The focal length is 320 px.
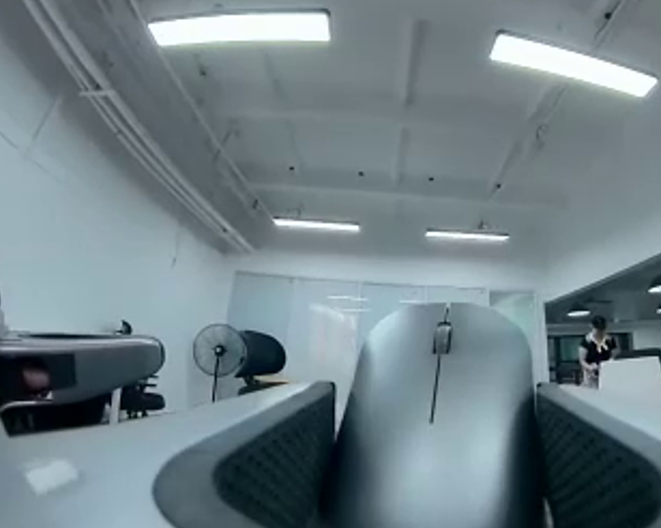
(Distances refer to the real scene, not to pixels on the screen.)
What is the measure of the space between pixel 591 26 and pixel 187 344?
20.670ft

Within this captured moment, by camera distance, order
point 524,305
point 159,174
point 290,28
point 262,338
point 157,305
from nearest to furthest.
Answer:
point 262,338
point 290,28
point 159,174
point 157,305
point 524,305

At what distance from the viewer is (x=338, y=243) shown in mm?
5838

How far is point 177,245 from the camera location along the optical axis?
479.9 cm

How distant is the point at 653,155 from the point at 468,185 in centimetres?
270.7

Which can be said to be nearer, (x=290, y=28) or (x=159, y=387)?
(x=290, y=28)

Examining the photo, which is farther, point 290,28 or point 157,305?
point 157,305

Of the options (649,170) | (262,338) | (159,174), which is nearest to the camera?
(262,338)

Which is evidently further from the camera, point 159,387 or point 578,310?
point 578,310

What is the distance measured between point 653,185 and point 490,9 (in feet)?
8.633

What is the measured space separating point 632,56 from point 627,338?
263.47 inches

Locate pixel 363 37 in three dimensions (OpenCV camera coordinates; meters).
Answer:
(0.192, -2.047, 2.549)

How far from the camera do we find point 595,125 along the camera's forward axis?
2.687 m

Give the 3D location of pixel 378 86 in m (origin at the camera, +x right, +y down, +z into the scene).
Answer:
(0.431, -1.872, 3.117)

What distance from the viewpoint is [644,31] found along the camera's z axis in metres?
1.421

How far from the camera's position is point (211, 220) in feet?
15.667

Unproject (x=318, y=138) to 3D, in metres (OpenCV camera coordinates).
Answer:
(-0.209, -1.643, 4.173)

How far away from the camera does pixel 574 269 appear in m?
4.028

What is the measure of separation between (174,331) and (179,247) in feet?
3.902

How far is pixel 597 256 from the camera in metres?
3.411

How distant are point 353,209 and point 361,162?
1.277 meters

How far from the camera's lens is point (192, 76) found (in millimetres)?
3426

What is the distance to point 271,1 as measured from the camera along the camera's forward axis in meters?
2.301
